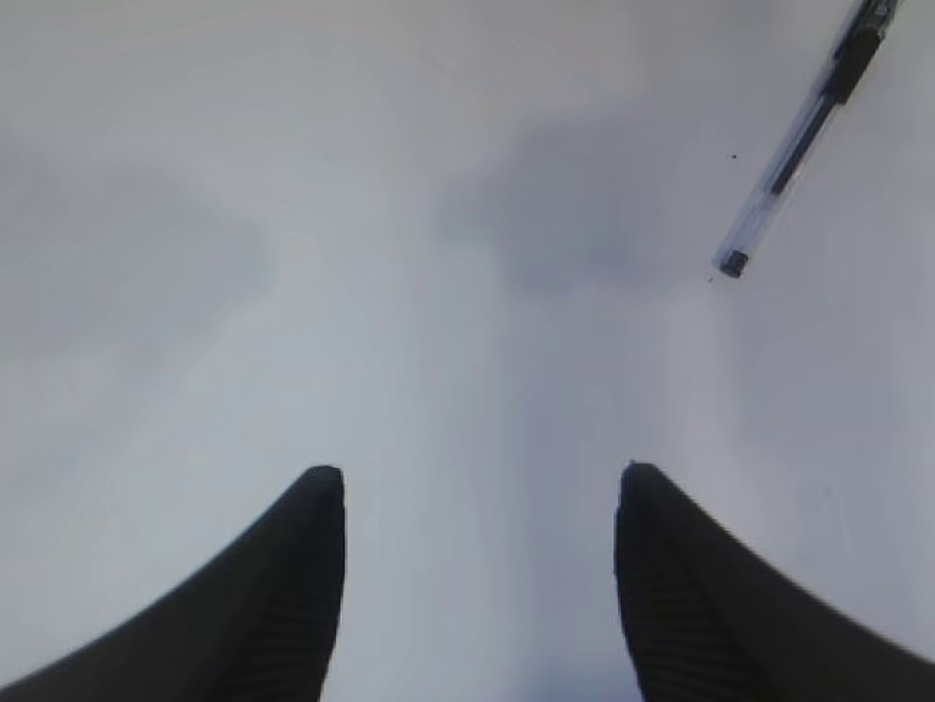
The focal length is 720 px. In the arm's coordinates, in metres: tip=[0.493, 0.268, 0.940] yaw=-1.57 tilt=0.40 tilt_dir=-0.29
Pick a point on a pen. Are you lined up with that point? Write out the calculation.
Pen: at (865, 35)
Spot straight below the gripper: (424, 415)
Offset right in the image ≈ 0.175 m
Offset up in the image ≈ 0.155 m
Image right, in the arm's axes = (cos(yaw), sin(yaw)) = (cos(-1.57), sin(-1.57)) = (0.001, -1.000)
Image up, in the arm's axes = (-sin(yaw), cos(yaw)) = (1.000, 0.001)
Move = offset right × image right + offset up × image up = 0.175 × (0.001, -1.000) + 0.155 × (1.000, 0.001) = (0.155, -0.175) m
New position = tip + move = (0.493, 0.268) + (0.155, -0.175) = (0.648, 0.093) m
Distance to move = √(0.155² + (-0.175)²) = 0.234 m
Lined up (within 0.02 m)? 0.234 ≥ 0.02, so no
